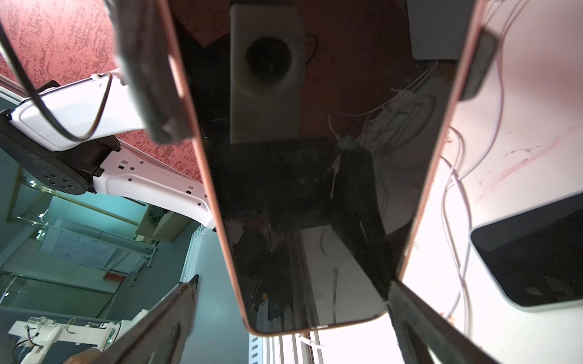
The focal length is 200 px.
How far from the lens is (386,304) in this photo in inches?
3.82

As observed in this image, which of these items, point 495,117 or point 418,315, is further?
point 495,117

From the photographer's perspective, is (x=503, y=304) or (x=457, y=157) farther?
(x=457, y=157)

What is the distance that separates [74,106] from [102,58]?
410mm

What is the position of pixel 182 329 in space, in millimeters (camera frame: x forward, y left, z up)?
(86, 44, -60)

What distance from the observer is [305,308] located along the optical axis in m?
0.097

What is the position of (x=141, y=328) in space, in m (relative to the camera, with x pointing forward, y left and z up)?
(0.067, 0.048, -0.046)

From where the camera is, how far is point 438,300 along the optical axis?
0.219 meters

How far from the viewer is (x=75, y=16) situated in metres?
0.448

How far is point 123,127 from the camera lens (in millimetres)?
232

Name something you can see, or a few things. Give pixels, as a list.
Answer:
- dark screen (300,189)

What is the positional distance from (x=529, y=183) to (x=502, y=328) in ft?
0.444

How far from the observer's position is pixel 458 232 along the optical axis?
23.3cm

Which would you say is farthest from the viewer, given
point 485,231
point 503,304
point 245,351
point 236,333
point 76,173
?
point 236,333

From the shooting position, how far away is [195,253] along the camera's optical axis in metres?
0.811

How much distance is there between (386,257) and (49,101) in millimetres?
347

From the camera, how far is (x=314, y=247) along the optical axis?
8.3 centimetres

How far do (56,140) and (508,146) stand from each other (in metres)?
0.544
